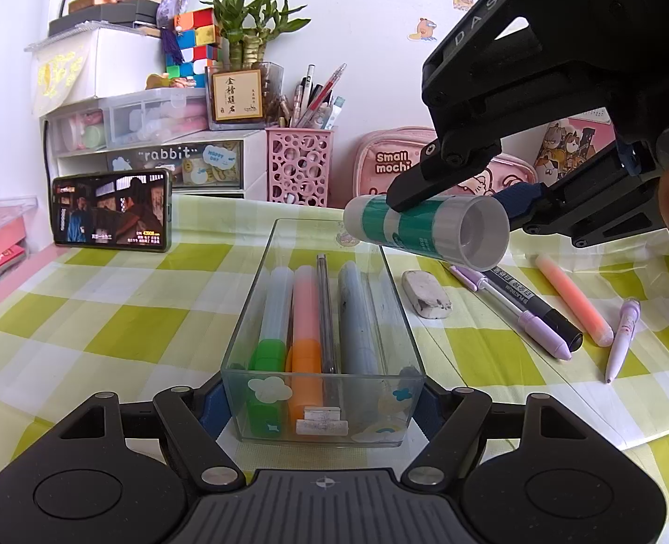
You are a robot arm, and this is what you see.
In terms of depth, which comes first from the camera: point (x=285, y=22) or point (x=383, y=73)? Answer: Point (x=285, y=22).
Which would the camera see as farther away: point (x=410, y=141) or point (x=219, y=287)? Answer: Point (x=410, y=141).
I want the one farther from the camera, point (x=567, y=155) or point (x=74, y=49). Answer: Point (x=567, y=155).
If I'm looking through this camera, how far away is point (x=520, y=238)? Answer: 32.1 cm.
